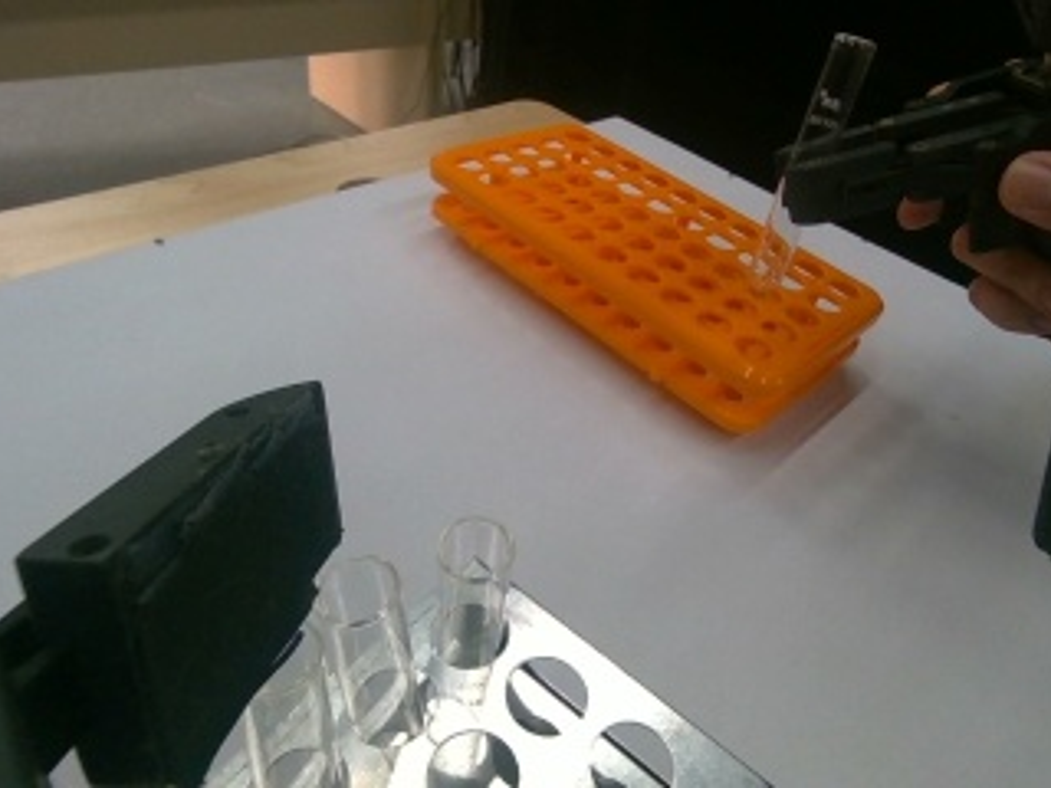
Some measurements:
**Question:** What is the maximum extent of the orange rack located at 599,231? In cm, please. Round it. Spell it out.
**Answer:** Twenty-five centimetres.

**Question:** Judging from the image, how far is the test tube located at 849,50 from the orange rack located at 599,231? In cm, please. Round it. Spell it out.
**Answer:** Sixteen centimetres.

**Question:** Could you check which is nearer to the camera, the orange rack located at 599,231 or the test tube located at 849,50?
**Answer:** The test tube.

